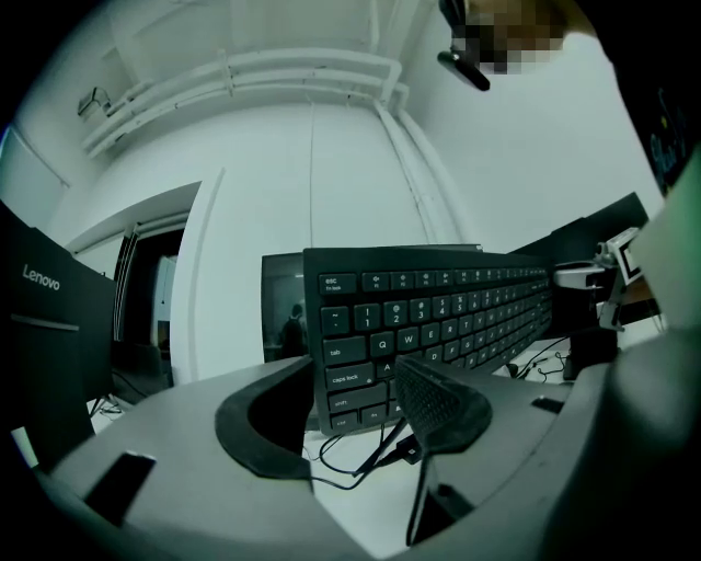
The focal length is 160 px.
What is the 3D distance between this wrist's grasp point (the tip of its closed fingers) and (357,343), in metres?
0.025

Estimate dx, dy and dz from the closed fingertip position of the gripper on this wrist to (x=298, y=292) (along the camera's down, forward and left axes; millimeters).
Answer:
(-26, 219, 121)

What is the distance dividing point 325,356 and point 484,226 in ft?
3.406

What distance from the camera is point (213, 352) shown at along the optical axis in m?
0.428

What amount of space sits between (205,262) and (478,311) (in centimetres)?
78.0

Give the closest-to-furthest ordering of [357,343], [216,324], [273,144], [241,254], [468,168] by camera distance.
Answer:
[357,343] → [216,324] → [241,254] → [273,144] → [468,168]

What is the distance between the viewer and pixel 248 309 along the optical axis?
495mm

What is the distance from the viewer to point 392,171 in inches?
32.05

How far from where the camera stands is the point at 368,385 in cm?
9.3

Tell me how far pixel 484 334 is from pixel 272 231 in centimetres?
68.1

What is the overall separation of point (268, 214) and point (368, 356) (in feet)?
2.303

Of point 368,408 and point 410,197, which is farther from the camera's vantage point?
point 410,197

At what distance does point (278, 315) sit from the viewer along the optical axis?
12.26 inches

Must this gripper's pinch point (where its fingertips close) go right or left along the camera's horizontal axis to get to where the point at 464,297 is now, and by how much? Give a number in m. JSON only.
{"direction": "right", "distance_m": 0.073}

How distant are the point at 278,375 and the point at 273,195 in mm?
777

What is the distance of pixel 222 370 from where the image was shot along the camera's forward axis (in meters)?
0.417

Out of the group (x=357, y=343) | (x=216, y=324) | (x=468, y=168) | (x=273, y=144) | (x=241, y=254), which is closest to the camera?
(x=357, y=343)

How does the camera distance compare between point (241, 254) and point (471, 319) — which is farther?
point (241, 254)

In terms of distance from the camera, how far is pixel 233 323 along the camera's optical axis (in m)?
0.472

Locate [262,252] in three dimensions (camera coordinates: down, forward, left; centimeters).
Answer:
(-9.7, 56.2, 33.8)

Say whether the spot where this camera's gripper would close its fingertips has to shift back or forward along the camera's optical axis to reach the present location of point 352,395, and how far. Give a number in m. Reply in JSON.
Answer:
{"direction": "back", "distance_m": 0.019}

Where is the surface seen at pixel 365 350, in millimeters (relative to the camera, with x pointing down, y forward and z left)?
(42, 93, -7)

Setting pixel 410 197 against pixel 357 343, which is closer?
pixel 357 343

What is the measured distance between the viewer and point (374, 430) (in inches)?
12.91

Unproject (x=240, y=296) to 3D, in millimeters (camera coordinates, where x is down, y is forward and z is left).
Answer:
(61, 503, 390)

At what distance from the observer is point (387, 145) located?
2.944 ft

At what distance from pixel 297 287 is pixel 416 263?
0.923 feet
